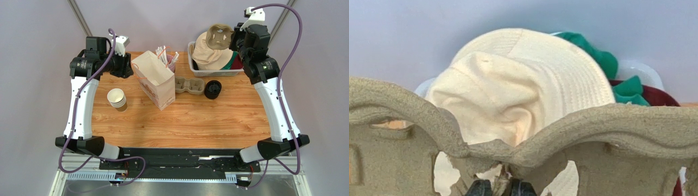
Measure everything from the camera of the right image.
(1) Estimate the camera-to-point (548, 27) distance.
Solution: 58.1 cm
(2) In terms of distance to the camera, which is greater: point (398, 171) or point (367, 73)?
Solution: Point (367, 73)
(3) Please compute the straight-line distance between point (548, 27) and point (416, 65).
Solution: 20.0 cm
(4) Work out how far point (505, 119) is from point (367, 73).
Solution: 28.0 cm
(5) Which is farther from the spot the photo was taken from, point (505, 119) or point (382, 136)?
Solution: Point (505, 119)
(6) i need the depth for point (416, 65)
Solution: 63.3 cm
